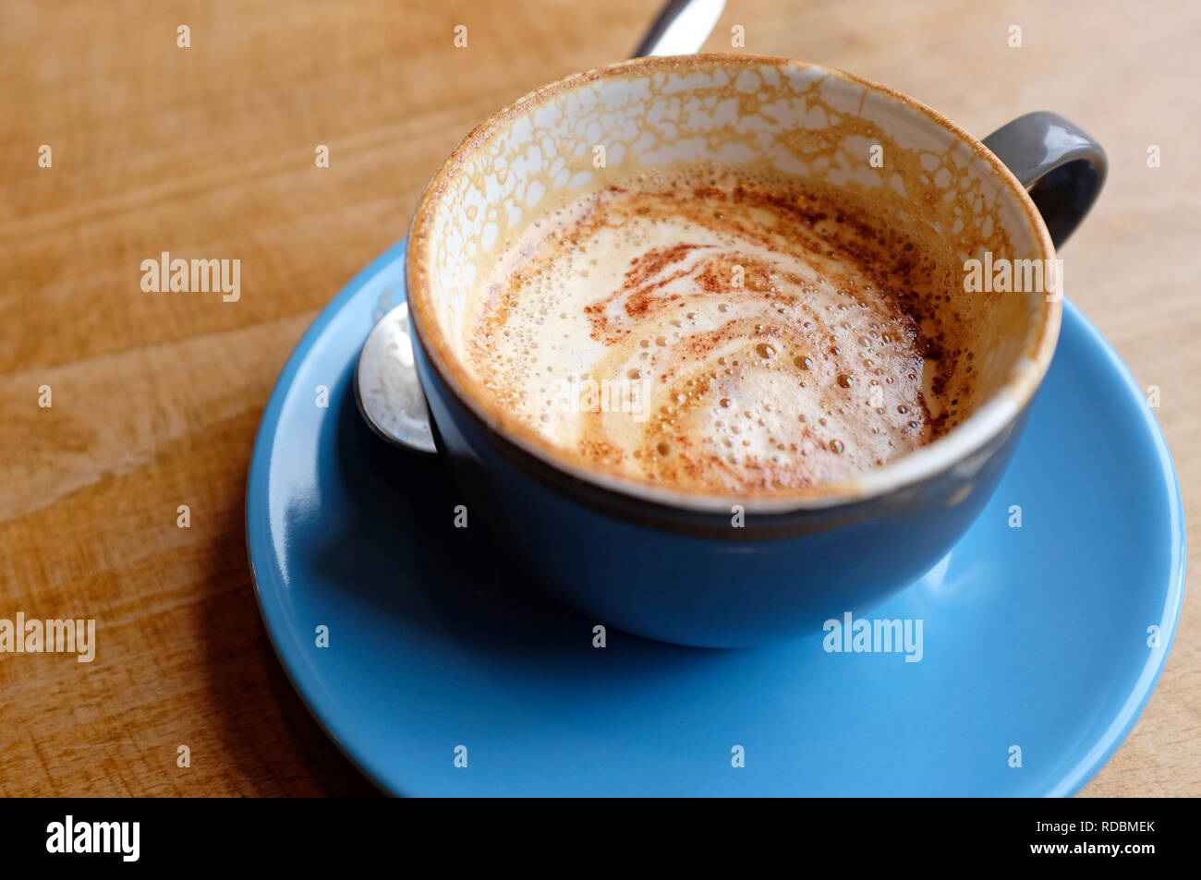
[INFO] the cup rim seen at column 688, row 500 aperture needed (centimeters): 9.2
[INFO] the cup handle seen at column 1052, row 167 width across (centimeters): 1.4
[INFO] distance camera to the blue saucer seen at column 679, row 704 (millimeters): 245
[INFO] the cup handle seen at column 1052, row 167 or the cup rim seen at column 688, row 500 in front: cup rim
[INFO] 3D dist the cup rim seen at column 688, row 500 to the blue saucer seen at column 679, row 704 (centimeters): 4.8
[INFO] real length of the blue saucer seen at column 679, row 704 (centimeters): 14.8
